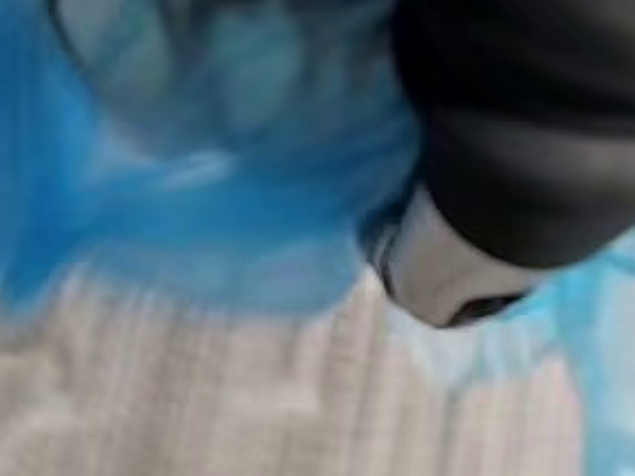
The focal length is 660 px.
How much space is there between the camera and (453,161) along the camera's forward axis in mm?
64

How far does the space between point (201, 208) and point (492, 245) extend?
0.161 ft

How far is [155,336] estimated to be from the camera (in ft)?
1.832

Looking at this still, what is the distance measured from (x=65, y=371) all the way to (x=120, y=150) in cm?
47.7

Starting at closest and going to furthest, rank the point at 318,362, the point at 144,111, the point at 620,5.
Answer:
the point at 620,5 < the point at 144,111 < the point at 318,362

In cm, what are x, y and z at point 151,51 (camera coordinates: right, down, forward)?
(-2.1, -2.4, 8.8)

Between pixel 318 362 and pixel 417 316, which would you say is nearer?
pixel 417 316

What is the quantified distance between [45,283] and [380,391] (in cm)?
54.7

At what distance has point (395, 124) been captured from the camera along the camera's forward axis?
0.085 metres

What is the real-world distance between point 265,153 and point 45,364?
19.37 inches

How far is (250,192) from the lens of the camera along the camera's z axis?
101 millimetres

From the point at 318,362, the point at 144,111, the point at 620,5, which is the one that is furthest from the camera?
the point at 318,362

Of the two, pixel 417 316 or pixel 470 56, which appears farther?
pixel 417 316

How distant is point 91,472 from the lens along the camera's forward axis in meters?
0.536

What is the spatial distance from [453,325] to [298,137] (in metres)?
0.037

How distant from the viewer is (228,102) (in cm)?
9.0

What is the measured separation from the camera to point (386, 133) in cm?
8.6

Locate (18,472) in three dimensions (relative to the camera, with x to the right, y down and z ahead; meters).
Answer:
(-0.226, 0.178, 0.518)

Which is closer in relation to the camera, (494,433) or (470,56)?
(470,56)

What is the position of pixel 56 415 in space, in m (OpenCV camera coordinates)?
(-0.202, 0.138, 0.529)

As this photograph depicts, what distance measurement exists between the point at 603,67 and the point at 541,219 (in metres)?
0.019

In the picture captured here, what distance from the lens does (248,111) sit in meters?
0.090

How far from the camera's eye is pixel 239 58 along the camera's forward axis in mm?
85
